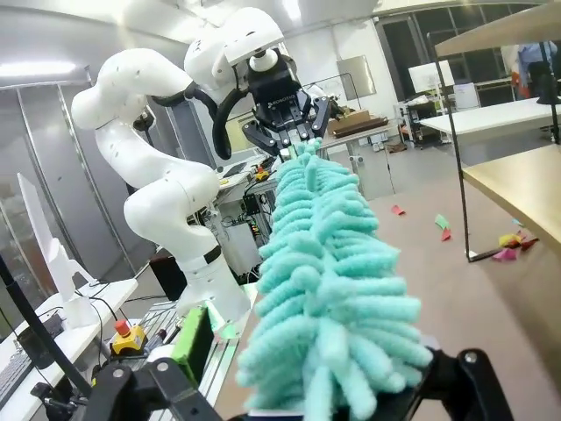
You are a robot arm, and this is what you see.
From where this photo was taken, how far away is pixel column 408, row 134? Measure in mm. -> 4910 mm
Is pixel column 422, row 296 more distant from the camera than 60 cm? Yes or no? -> No
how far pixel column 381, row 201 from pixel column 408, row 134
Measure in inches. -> 185.3 in
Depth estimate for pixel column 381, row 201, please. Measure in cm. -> 82.9 cm
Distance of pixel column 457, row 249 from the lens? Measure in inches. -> 19.8 in
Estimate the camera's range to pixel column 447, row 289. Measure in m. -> 0.424 m
